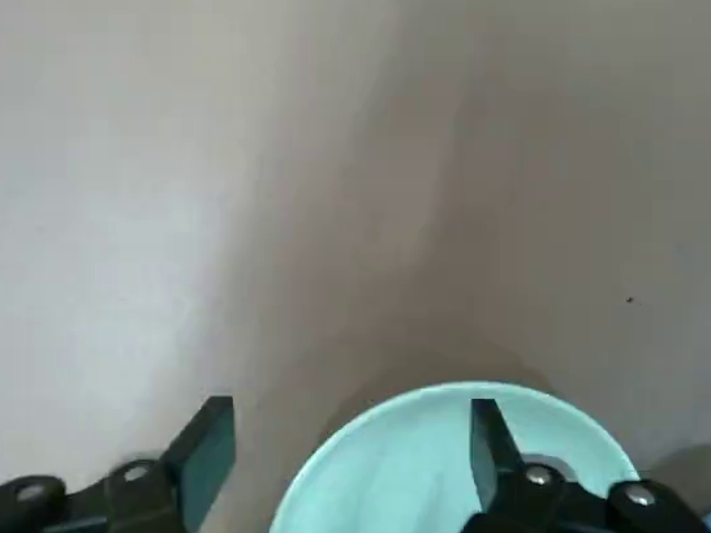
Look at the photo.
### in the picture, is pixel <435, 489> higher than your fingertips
No.

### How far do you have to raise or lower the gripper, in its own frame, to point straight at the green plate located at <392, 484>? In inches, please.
Shift 3.6 in down.

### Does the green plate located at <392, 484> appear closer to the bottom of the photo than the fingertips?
Yes.

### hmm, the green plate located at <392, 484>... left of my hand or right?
Right, that's it.

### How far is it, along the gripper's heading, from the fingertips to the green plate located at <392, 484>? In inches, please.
4.2 in more.

